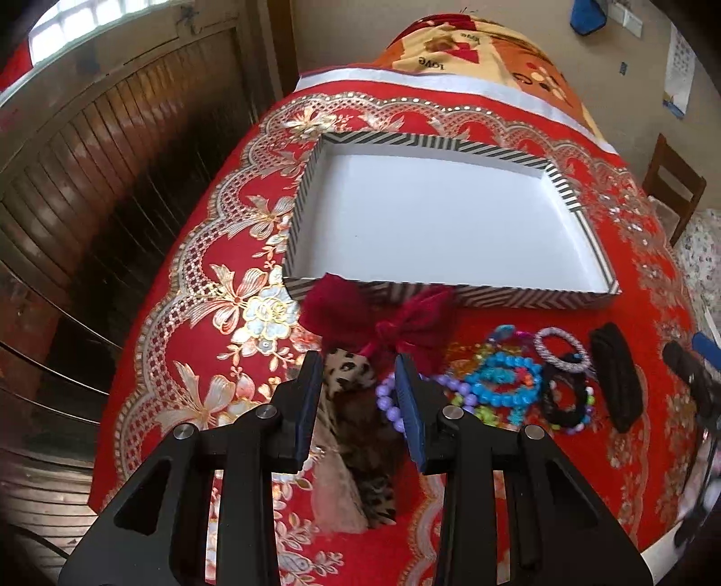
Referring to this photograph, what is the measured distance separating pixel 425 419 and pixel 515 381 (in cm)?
15.5

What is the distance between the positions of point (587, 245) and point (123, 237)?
61.7cm

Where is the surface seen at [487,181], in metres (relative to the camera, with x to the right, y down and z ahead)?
(0.168, -0.146, 0.309)

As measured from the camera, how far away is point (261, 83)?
544mm

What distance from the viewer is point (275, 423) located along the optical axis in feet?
0.239

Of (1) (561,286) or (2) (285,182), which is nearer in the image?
(1) (561,286)

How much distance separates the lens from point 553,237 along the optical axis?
10.48 inches

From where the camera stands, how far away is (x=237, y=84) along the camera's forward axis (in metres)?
0.462

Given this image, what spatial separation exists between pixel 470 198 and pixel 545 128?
0.301 m

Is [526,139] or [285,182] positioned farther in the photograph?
[526,139]

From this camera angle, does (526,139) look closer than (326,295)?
No

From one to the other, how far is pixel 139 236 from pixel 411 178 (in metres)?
0.406

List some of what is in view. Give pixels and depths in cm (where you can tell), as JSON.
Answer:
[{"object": "beaded bracelets", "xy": [505, 383]}, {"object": "striped tray", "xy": [495, 296], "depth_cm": 20.1}]

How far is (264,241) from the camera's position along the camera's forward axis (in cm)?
26.6

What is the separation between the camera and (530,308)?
0.721 ft

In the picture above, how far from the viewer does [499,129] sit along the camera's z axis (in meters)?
0.358

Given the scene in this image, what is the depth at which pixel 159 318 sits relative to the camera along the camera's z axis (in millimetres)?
225

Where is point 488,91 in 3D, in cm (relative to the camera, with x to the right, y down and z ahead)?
(23.9, -37.2, 36.3)
